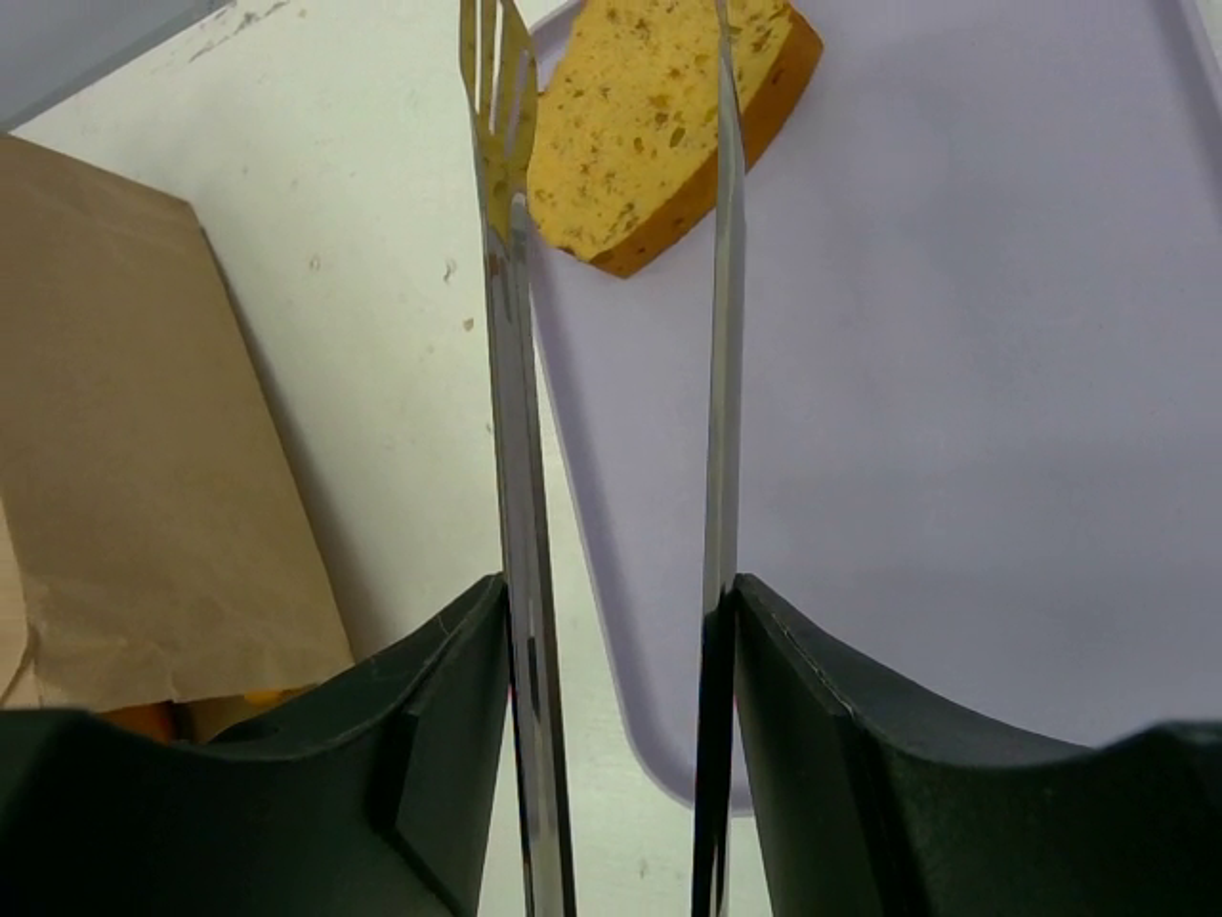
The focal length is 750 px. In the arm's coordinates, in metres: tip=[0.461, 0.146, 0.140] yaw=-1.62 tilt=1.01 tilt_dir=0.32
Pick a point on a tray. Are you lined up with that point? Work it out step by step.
Tray: at (982, 396)
Where the gripper would land if it went straight down: (802, 533)
Offset right in the picture ≈ 0.056 m
Offset up in the picture ≈ 0.045 m
Picture right, in the arm's axes = (cos(yaw), sin(yaw)) = (cos(-1.62), sin(-1.62)) = (-0.049, -0.999)
Picture up, in the arm's axes = (-sin(yaw), cos(yaw)) = (0.999, -0.049)
Move = offset right × picture right + offset up × picture up = 0.056 × (-0.049, -0.999) + 0.045 × (0.999, -0.049) = (0.042, -0.058) m
Goal = tip + move = (0.461, 0.146) + (0.042, -0.058) = (0.503, 0.088) m
Length of the move = √(0.042² + (-0.058)²) = 0.072 m
Lined up (within 0.02 m)? 0.072 ≥ 0.02, so no
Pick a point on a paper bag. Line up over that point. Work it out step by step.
Paper bag: at (163, 577)
Where the gripper would land if it went straight down: (802, 533)
Offset right in the picture ≈ -0.200 m
Offset up in the picture ≈ -0.017 m
Picture right, in the arm's axes = (cos(yaw), sin(yaw)) = (cos(-1.62), sin(-1.62)) = (-0.049, -0.999)
Picture up, in the arm's axes = (-sin(yaw), cos(yaw)) = (0.999, -0.049)
Move = offset right × picture right + offset up × picture up = -0.200 × (-0.049, -0.999) + (-0.017) × (0.999, -0.049) = (-0.007, 0.201) m
Goal = tip + move = (0.461, 0.146) + (-0.007, 0.201) = (0.454, 0.347) m
Length of the move = √((-0.007)² + 0.201²) = 0.201 m
Lined up to begin with (within 0.02 m)? 0.201 ≥ 0.02, so no
